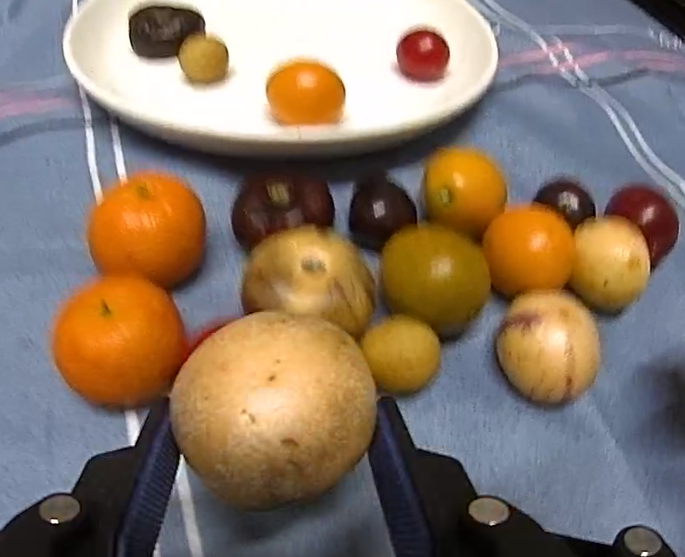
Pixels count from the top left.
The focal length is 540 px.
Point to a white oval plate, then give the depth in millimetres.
(463, 24), 311 mm
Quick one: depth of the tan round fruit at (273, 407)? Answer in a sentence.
I'd say 99 mm.
